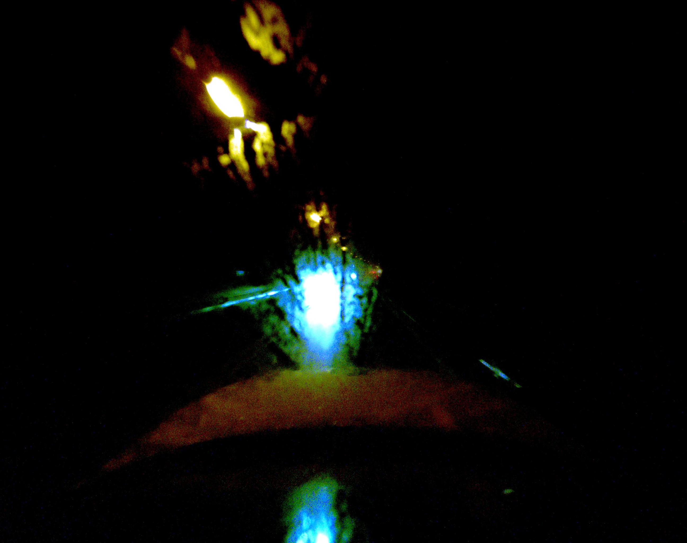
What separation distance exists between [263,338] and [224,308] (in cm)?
596

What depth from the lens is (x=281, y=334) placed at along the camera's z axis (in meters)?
6.54

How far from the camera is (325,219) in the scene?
679 inches

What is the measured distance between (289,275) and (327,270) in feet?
14.3

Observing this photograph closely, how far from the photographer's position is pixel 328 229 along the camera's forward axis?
21.0 metres

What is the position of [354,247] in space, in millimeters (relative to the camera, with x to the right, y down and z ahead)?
(974, -3422, 40083)

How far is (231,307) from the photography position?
37.4 ft

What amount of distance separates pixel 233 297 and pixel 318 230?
8275 millimetres

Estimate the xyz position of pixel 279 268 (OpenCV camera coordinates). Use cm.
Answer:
(-640, -9, 2403)

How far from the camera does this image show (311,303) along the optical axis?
12.3m

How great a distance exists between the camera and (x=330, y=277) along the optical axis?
25340mm

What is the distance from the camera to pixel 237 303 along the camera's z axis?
12272mm

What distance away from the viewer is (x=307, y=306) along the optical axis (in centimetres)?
1142

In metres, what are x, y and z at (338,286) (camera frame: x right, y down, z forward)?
(-0.97, 1.64, 25.91)

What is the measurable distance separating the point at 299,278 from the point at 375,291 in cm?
1296

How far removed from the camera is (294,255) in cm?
2841
